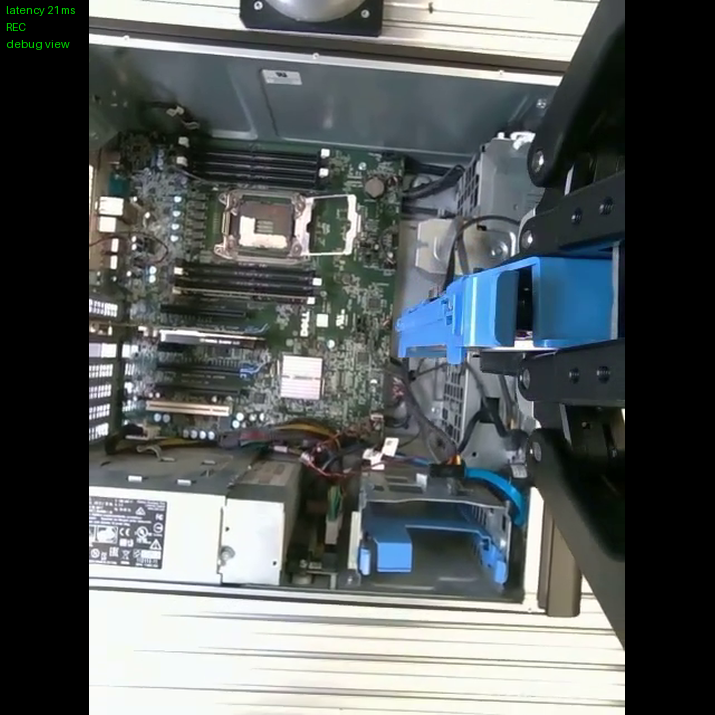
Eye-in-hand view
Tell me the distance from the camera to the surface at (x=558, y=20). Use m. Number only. 0.501
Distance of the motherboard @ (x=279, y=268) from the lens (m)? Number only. 0.463
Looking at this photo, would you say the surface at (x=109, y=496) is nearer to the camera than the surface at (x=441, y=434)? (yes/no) yes
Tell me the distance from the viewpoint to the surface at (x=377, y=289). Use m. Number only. 0.471
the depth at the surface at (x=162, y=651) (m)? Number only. 0.483
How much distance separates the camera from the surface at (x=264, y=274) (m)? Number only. 0.464
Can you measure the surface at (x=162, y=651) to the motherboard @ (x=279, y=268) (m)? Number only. 0.444
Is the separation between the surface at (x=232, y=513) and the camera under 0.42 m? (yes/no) yes
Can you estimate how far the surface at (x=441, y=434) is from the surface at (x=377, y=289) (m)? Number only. 0.169
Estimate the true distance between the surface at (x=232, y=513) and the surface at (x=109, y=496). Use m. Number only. 0.090
